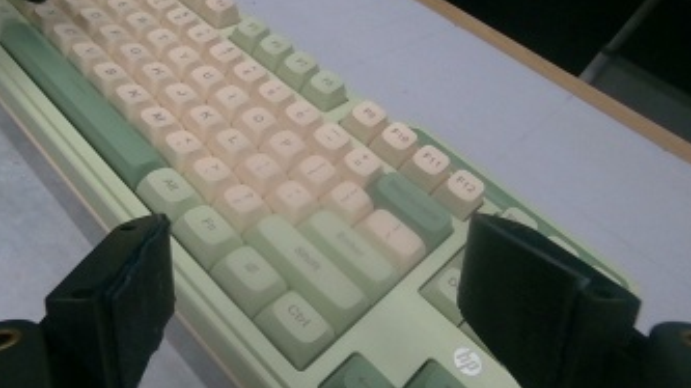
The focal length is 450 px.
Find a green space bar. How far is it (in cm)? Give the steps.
Pixel: (121, 146)
Opposite edges: (65, 113), (94, 87)
Size in pixels = √((94 - 65)² + (113 - 87)²) = 39 px
True size ≈ 1.7 cm
Depth = focal length × true size / size in pixels = 450 × 1.7 / 39 = 19.6 cm
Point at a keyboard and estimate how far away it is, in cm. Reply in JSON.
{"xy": [189, 117], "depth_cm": 19.9}
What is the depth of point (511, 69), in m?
0.380
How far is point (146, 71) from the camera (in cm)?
21.2
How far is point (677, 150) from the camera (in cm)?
37.7
